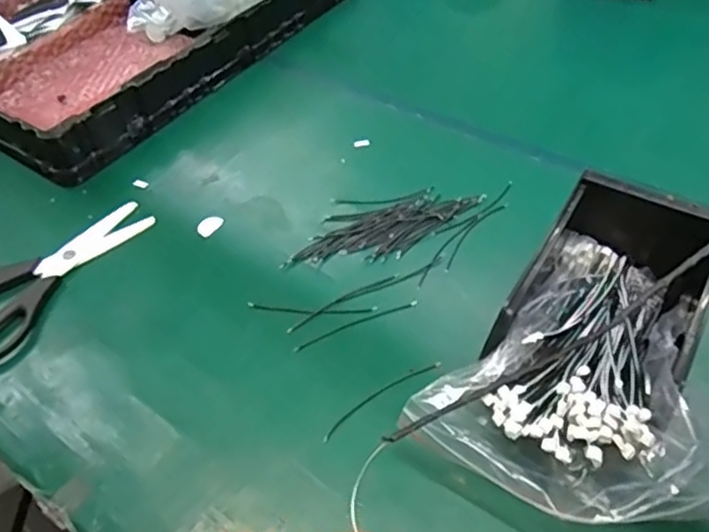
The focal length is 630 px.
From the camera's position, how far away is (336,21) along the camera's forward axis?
0.804 metres

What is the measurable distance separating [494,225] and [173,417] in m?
0.296

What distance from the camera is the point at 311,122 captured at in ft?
2.155

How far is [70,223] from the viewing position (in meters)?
0.561

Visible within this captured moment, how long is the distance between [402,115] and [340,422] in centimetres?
35.7

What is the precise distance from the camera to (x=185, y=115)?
67.4 cm

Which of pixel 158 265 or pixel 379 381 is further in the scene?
pixel 158 265

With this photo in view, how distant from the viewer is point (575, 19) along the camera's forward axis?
79.2 cm

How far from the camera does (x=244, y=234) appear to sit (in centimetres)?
54.7

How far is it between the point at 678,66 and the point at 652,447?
0.523 meters

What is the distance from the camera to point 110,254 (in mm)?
541

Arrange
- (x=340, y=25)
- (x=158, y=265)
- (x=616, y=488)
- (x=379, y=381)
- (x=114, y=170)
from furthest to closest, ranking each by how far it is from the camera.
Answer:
(x=340, y=25) → (x=114, y=170) → (x=158, y=265) → (x=379, y=381) → (x=616, y=488)

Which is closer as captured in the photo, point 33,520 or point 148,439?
point 148,439

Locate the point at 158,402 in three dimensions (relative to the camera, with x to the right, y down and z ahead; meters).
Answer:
(-0.135, 0.093, 0.436)

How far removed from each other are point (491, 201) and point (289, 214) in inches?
7.03

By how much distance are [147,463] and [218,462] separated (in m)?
0.045

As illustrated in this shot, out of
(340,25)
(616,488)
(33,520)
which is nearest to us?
(616,488)

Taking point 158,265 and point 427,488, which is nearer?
point 427,488

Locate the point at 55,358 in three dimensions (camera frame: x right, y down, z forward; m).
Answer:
(-0.222, 0.068, 0.468)

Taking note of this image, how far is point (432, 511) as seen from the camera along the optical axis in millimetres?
379

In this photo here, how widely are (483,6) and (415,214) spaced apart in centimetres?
47.5

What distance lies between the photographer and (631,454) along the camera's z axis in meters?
0.336

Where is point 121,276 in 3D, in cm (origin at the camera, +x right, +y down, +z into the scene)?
(-19.6, 0.8, 52.5)
